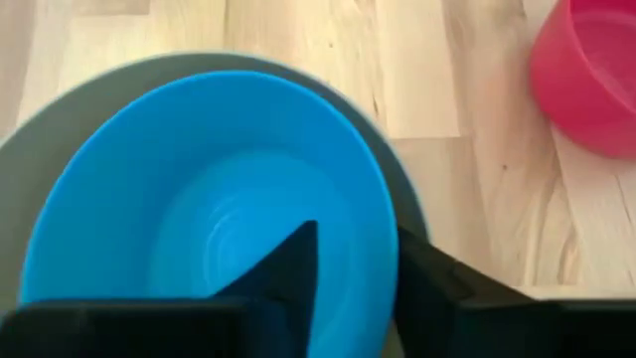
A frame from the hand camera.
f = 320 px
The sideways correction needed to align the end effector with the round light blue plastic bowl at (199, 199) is 5.8 cm left.
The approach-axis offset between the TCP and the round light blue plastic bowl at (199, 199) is 2.1 cm.
